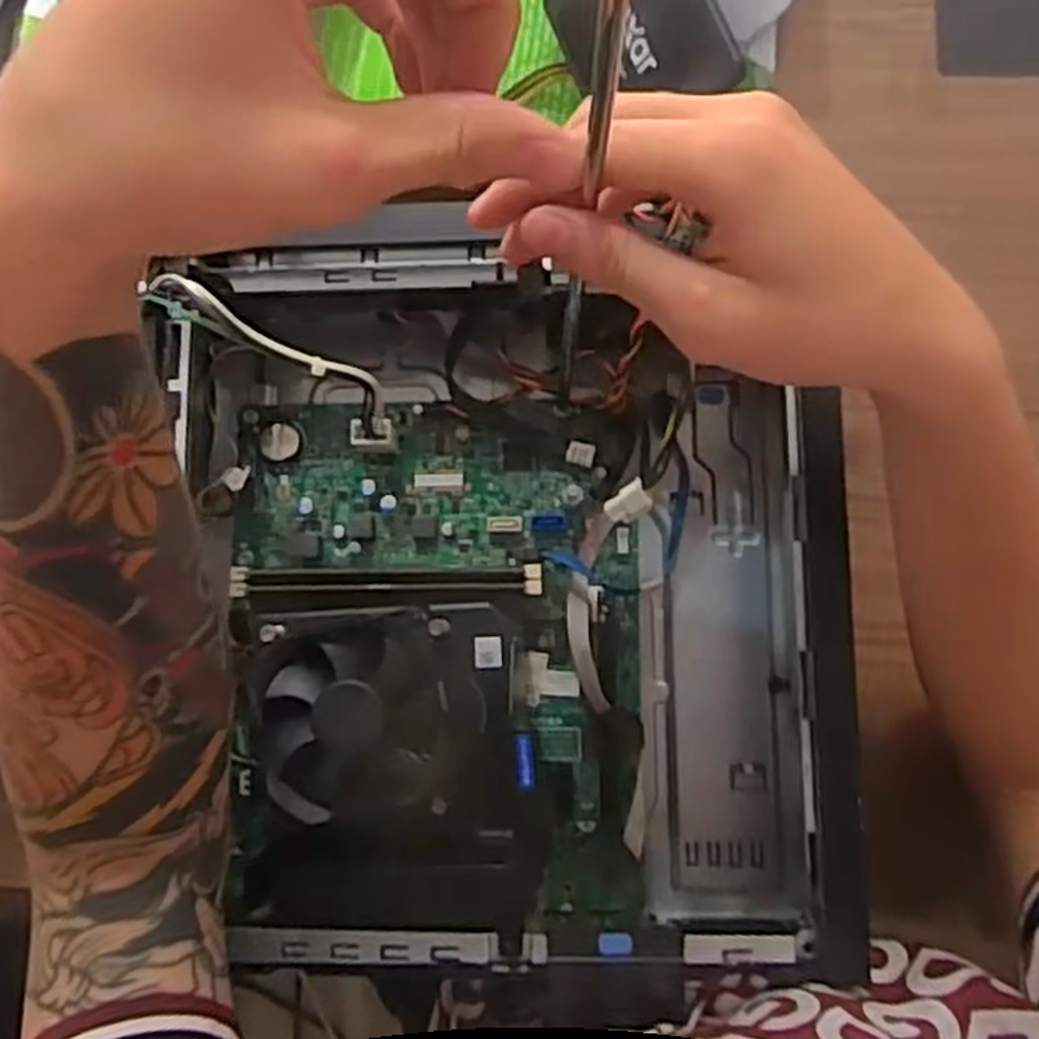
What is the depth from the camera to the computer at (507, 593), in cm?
42.9
